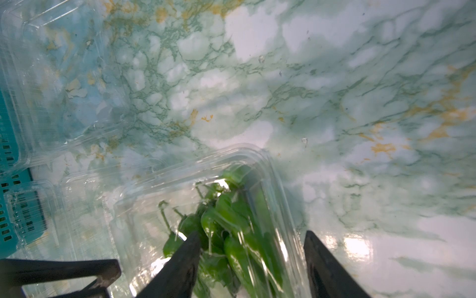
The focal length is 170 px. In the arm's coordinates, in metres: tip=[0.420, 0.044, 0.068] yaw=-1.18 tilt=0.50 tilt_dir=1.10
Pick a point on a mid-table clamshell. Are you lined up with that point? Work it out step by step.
Mid-table clamshell: pixel (134, 227)
Going straight down, the gripper lands at: (267, 201)
Offset right in the image: about -0.174 m
Offset up in the image: about -0.058 m
Image right, in the arm's axes = (cos(yaw), sin(yaw)) = (cos(-1.18), sin(-1.18)) = (0.381, -0.925)
Image up, in the arm's axes = (-sin(yaw), cos(yaw)) = (0.925, 0.381)
Move = offset right * image right + offset up * image up = -0.174 * (0.381, -0.925) + (-0.058) * (0.925, 0.381) = (-0.120, 0.139) m
Goal = tip + move = (0.420, 0.044) + (-0.120, 0.139) = (0.300, 0.183) m
Distance to move = sqrt((-0.120)^2 + 0.139^2) = 0.184 m
Lined up (within 0.02 m)? 0.184 >= 0.02, so no
